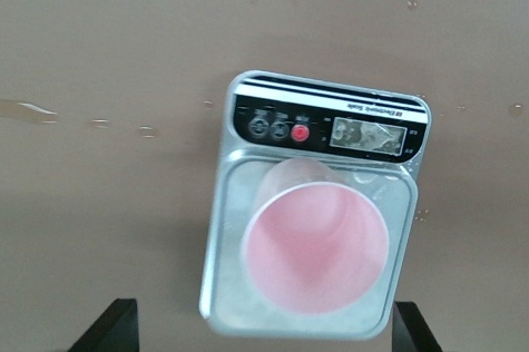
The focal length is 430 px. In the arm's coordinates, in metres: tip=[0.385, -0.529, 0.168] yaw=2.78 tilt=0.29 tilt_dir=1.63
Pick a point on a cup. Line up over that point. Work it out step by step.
Cup: at (316, 242)
Spot straight below the gripper: (257, 208)
Offset right in the image ≈ 0.044 m
Offset up in the image ≈ -0.059 m
Image right, in the arm's axes = (cos(yaw), sin(yaw)) = (cos(2.78), sin(2.78)) = (-0.935, 0.354)
Image up, in the arm's axes = (-sin(yaw), cos(yaw)) = (-0.354, -0.935)
Move = offset right × image right + offset up × image up = 0.044 × (-0.935, 0.354) + (-0.059) × (-0.354, -0.935) = (-0.020, 0.071) m
Target = tip + move = (0.385, -0.529) + (-0.020, 0.071) = (0.365, -0.458) m
Distance to move = √((-0.020)² + 0.071²) = 0.074 m
Already lined up (within 0.02 m)? 0.074 ≥ 0.02, so no
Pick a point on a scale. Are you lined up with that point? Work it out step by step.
Scale: at (353, 142)
Spot straight below the gripper: (257, 208)
Offset right in the image ≈ 0.072 m
Offset up in the image ≈ 0.012 m
Image right, in the arm's axes = (cos(yaw), sin(yaw)) = (cos(2.78), sin(2.78)) = (-0.935, 0.354)
Image up, in the arm's axes = (-sin(yaw), cos(yaw)) = (-0.354, -0.935)
Move = offset right × image right + offset up × image up = 0.072 × (-0.935, 0.354) + 0.012 × (-0.354, -0.935) = (-0.072, 0.014) m
Target = tip + move = (0.385, -0.529) + (-0.072, 0.014) = (0.313, -0.515) m
Distance to move = √((-0.072)² + 0.014²) = 0.073 m
Lined up (within 0.02 m)? 0.073 ≥ 0.02, so no
